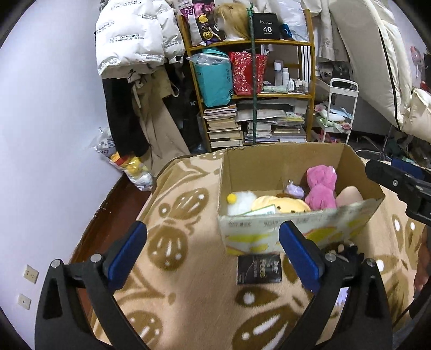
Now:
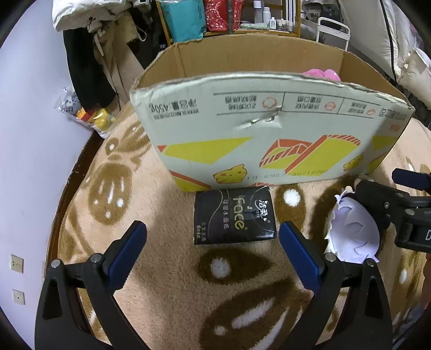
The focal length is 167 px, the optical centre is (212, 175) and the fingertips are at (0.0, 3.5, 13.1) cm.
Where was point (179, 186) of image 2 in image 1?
[227, 251]
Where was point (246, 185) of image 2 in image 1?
[267, 252]
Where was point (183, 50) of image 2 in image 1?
[231, 155]
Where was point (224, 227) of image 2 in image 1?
[254, 276]
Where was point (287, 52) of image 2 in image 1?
[301, 155]
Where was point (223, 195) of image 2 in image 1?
[254, 258]
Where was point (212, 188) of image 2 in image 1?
[248, 254]
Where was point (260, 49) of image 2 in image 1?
[283, 155]
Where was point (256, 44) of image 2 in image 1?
[280, 152]
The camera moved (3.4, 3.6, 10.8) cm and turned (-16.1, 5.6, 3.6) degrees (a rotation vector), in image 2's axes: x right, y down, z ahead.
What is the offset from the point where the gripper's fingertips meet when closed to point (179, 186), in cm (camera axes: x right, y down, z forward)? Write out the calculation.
Same point in image 1: (227, 251)
Lens distortion: too large to triangulate
Depth ≈ 15.2 cm
Right of the camera = (x - centre x) × depth / focal length = (179 - 212) × 15.2 / 167 = -3.0 cm
Down from the camera = (y - centre y) × depth / focal length = (186 - 175) × 15.2 / 167 = 1.0 cm
From the fingertips = (right, down, depth) - fingertips = (-3.0, 1.0, 15.2) - (0.0, 3.5, 13.1) = (-3.0, -2.5, 2.1) cm
If I closed now, would that point be between the fingertips? no
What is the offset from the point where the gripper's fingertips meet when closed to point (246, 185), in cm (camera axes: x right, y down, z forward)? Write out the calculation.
Same point in image 1: (267, 252)
Lens distortion: too large to triangulate
Depth ≈ 15.0 cm
Right of the camera = (x - centre x) × depth / focal length = (246 - 212) × 15.0 / 167 = 3.1 cm
Down from the camera = (y - centre y) × depth / focal length = (185 - 175) × 15.0 / 167 = 0.9 cm
From the fingertips = (right, down, depth) - fingertips = (3.1, 0.9, 15.0) - (0.0, 3.5, 13.1) = (3.1, -2.6, 1.9) cm
If I closed now, would that point be between the fingertips? no
